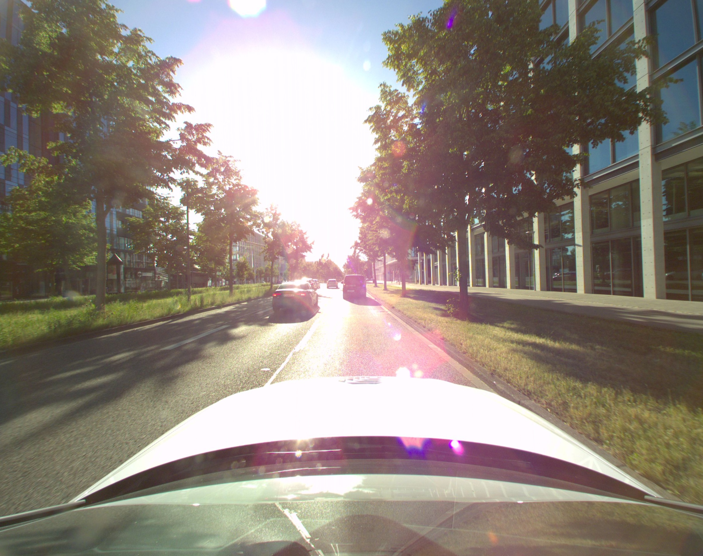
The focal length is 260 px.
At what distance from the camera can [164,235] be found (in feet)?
87.8

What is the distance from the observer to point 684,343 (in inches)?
196

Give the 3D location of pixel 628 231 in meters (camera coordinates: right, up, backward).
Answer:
(16.00, 2.60, -15.50)

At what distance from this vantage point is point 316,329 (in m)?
7.50

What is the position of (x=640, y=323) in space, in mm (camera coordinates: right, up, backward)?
(8402, -1367, -7772)

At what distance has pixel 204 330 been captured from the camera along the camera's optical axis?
7772 millimetres

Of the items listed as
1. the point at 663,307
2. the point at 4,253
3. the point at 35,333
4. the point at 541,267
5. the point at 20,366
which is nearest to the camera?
the point at 20,366

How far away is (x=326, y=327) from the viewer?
25.8 feet

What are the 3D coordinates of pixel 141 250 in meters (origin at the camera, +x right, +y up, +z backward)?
(-21.39, 2.52, -26.16)

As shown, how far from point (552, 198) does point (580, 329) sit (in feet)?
11.2

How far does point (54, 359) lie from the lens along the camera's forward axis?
5.15 m

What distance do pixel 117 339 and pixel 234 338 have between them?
308 cm

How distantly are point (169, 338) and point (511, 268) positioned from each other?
2555cm

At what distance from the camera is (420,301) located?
1401 cm

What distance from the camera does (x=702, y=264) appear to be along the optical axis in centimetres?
1251

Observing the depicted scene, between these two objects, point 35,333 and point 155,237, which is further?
point 155,237

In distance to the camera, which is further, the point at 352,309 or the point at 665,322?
the point at 352,309

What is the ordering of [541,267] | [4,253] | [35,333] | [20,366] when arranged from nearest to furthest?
[20,366]
[35,333]
[541,267]
[4,253]

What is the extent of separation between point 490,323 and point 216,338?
297 inches

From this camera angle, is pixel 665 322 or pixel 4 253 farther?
pixel 4 253

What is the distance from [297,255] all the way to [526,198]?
3265cm

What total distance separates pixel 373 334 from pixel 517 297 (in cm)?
1272

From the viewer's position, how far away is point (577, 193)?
662 cm
